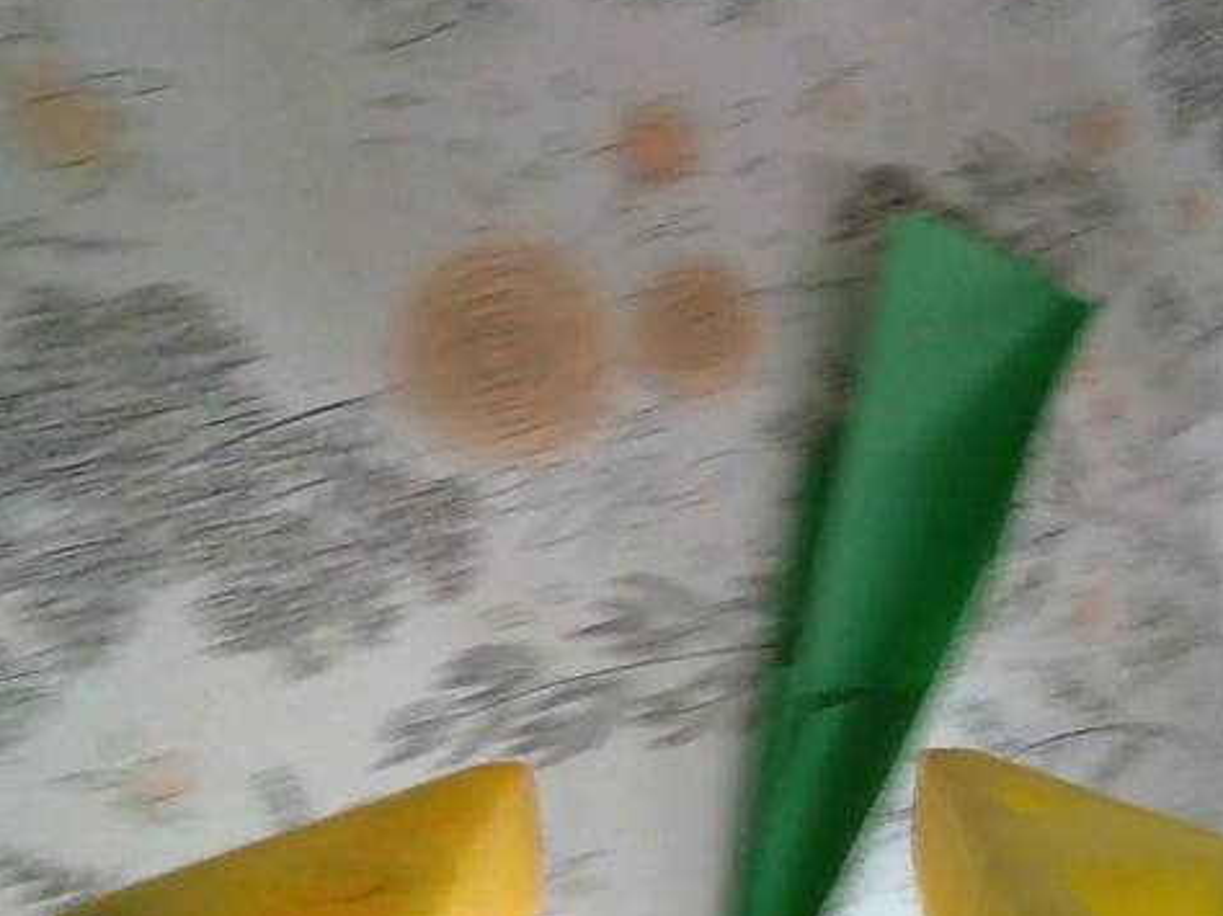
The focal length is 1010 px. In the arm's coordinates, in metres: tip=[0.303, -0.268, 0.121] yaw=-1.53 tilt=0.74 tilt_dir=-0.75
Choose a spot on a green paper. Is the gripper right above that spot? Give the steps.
Green paper: at (909, 494)
Where the gripper would land: (412, 656)
Gap right in the picture ≈ 0.111 m
Gap up in the picture ≈ 0.027 m
Picture right, in the arm's axes = (cos(yaw), sin(yaw)) = (cos(-1.53), sin(-1.53)) = (0.041, -0.999)
Picture up, in the arm's axes = (-sin(yaw), cos(yaw)) = (0.999, 0.041)
Move = gap right × picture right + gap up × picture up = 0.111 × (0.041, -0.999) + 0.027 × (0.999, 0.041) = (0.032, -0.110) m
Target = tip + move = (0.303, -0.268) + (0.032, -0.110) = (0.335, -0.378) m
Distance to move = √(0.032² + (-0.110)²) = 0.115 m
Lined up (within 0.02 m)? 0.115 ≥ 0.02, so no
